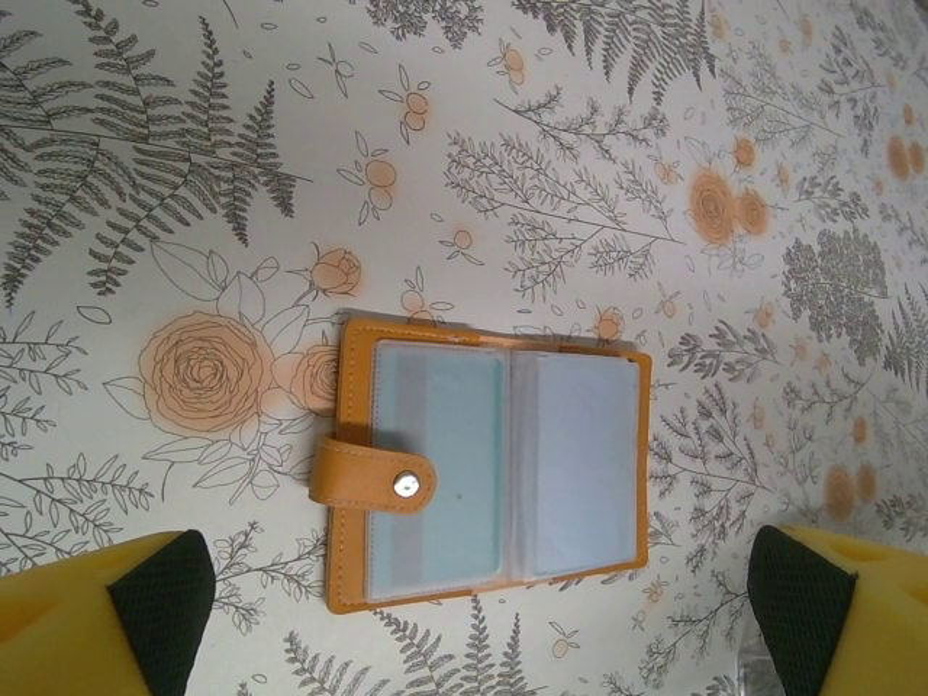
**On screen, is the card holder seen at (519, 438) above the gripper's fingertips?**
Yes.

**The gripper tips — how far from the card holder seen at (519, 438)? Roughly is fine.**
The card holder seen at (519, 438) is 6 inches away.

